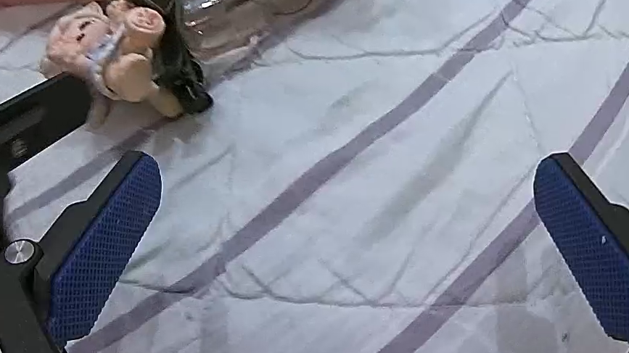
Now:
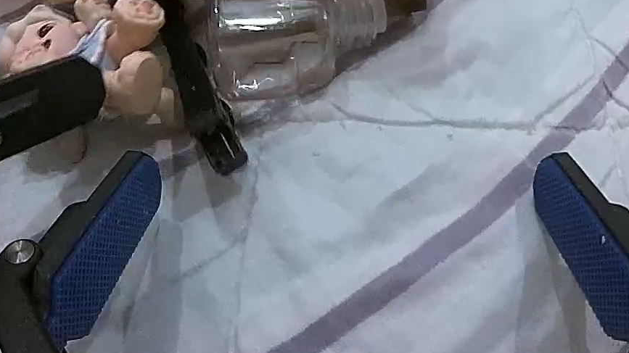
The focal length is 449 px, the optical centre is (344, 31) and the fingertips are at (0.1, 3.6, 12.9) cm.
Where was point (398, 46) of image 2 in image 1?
[340, 8]
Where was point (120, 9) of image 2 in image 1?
[130, 19]
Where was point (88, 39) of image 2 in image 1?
[109, 38]
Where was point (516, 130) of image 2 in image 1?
[429, 54]
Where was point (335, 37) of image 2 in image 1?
out of view
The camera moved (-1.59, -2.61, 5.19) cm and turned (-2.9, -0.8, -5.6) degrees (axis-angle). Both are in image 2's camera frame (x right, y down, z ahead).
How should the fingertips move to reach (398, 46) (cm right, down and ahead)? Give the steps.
In image 1: (340, 8)
Lens distortion: small
Corrected for the turn = (340, 8) rotated by (2.9, 0.8, 5.6) degrees = (350, -15)
Shift in y = -15 - 46 = -61 px
Pixels from centre = -15 - 31 = -46 px
Depth = (focal length * move down - pixels from centre * move ahead) / shift = (449 * (-2.61) - (-46) * 5.19) / (-61) = (-1171.89 - (-238.74)) / (-61) = -933.15 / (-61) = 15.3 cm
Right of the camera = (x - centre x) * depth / focal length = (398 - 344) * 15.3 / 449 = 1.8 cm
Down from the camera = (y - centre y) * depth / focal length = (46 - 31) * 15.3 / 449 = 0.5 cm
Offset = (right, down, depth) - fingertips = (1.8, 0.5, 15.3) - (0.1, 3.6, 12.9) = (1.7, -3.1, 2.4) cm
Between the fingers? no
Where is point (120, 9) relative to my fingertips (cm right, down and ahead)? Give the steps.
In image 1: (130, 19)
Lens distortion: too large to triangulate
Depth ~ 12.0 cm
Right of the camera ~ -6.6 cm
Down from the camera ~ -0.6 cm
Offset = (right, down, depth) - fingertips = (-6.6, -0.6, 12.0) - (0.1, 3.6, 12.9) = (-6.7, -4.2, -0.9) cm
Between the fingers? no
